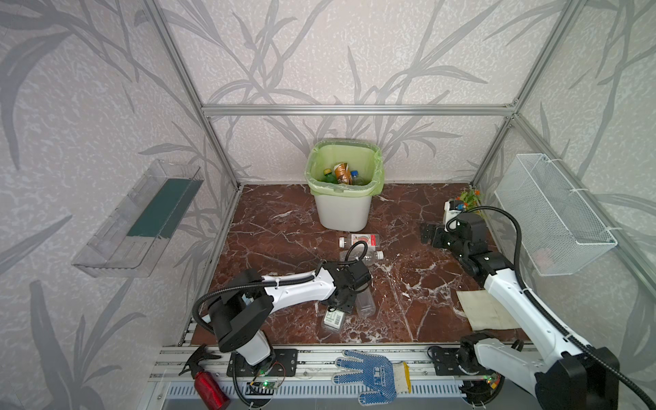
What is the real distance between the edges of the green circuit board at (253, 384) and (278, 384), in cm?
7.6
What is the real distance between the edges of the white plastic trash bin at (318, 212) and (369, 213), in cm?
19.7
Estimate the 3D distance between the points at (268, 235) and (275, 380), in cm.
51.7
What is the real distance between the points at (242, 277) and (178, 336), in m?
0.61
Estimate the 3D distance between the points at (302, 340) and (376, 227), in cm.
51.1
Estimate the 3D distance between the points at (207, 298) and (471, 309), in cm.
81.1
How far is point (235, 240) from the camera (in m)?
1.04
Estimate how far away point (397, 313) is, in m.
0.85
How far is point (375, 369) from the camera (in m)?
0.73
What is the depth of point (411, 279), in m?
0.93
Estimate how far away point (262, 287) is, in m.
0.47
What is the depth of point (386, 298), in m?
0.88
